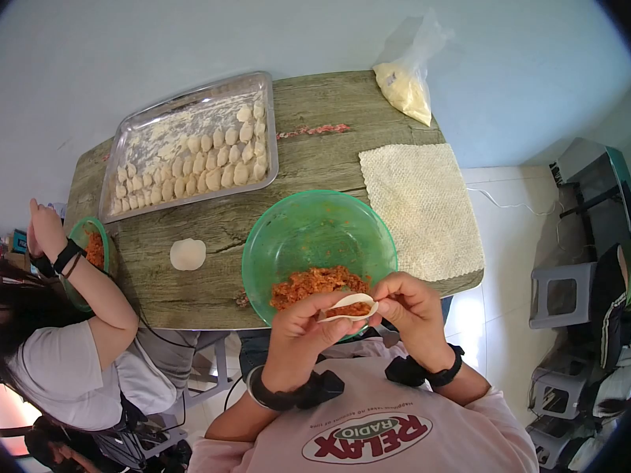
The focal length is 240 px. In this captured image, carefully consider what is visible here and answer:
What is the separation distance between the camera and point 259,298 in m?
0.36

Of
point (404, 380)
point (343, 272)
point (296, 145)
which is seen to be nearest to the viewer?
point (404, 380)

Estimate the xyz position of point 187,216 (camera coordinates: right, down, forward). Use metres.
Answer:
(-0.275, -0.042, 0.471)

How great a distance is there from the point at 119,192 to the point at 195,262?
31.4 cm

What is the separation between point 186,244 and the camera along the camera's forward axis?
0.45 metres

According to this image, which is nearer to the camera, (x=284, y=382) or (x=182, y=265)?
(x=284, y=382)

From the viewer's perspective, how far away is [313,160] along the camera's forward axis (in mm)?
480

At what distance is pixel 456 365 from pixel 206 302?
0.44m

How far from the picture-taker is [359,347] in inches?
17.02

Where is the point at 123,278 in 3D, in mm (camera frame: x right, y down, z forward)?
(-456, 107, 438)

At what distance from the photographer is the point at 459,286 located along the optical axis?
1.346ft

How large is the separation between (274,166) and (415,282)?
0.32 m

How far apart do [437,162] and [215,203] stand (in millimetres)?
485

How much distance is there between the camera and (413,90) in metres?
0.46

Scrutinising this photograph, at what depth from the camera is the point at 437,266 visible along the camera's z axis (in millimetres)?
416

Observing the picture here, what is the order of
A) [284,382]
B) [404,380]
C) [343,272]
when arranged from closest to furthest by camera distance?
1. [284,382]
2. [404,380]
3. [343,272]

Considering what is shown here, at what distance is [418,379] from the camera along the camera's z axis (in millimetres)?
264

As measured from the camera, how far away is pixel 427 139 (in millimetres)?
483

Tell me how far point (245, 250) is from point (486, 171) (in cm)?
159.1

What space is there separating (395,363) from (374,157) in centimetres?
37.8

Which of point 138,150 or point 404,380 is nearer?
point 404,380

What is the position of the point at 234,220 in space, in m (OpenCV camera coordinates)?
(-0.159, -0.030, 0.461)

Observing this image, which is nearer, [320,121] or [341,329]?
[341,329]
